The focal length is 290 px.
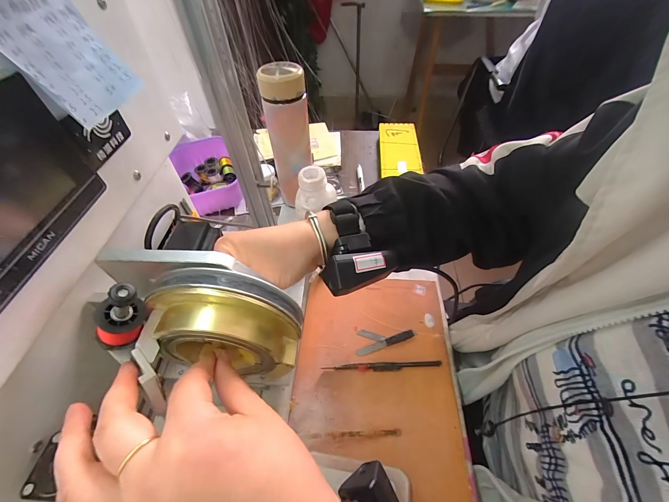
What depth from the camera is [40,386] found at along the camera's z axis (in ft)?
0.71

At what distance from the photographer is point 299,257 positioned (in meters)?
0.25

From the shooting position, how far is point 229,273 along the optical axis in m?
0.20

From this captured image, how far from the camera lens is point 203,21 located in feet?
0.77

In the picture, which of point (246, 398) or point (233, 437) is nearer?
point (233, 437)

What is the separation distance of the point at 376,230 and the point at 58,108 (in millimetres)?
249

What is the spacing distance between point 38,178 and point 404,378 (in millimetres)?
373

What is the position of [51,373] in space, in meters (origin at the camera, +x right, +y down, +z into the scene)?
(-0.222, 0.096, 0.227)

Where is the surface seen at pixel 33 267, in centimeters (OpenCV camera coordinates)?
(-18.7, 1.0, 18.0)

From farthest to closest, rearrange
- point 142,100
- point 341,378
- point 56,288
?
point 341,378 > point 142,100 > point 56,288

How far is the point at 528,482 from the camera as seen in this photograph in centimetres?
24.0

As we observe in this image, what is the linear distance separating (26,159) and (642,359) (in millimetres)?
390

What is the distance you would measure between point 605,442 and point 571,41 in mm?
1126

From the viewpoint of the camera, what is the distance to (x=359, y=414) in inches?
12.66

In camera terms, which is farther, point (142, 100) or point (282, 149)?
point (282, 149)

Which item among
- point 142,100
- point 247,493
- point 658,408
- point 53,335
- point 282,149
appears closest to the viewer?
point 247,493

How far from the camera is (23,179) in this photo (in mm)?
172

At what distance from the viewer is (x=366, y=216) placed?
0.28 meters

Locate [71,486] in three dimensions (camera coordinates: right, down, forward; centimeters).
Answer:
(-12.5, 11.2, 13.8)

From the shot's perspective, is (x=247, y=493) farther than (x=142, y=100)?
No

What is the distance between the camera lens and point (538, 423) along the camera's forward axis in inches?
9.03

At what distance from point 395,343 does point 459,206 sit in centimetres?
19.0

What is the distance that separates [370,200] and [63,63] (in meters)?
0.25
